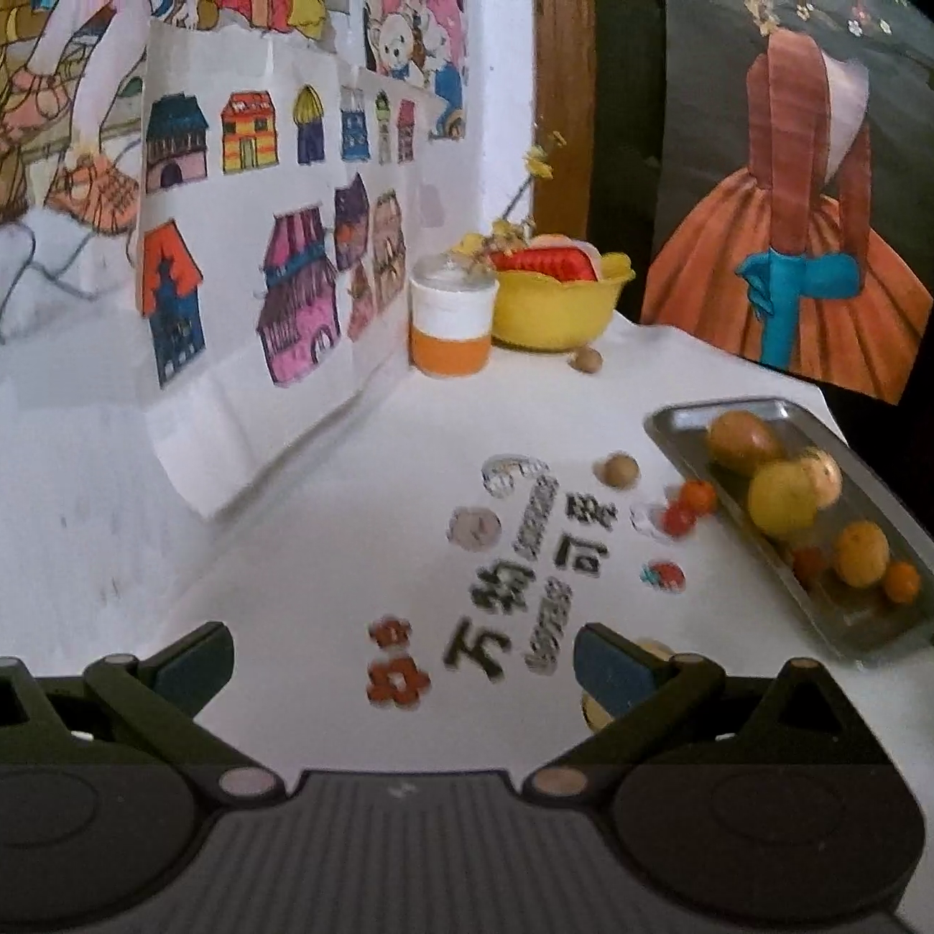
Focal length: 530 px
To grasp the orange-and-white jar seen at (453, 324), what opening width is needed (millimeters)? I'd put it at 78 mm.
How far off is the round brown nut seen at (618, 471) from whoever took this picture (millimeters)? About 362 mm from the camera.
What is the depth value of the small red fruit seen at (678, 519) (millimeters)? That's 323 mm.
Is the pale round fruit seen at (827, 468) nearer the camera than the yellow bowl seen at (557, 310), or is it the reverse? The pale round fruit, I think.
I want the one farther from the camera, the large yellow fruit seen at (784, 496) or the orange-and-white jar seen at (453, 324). That would be the orange-and-white jar.
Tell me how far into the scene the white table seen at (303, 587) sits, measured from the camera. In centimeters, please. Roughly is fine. 30 cm, roughly.
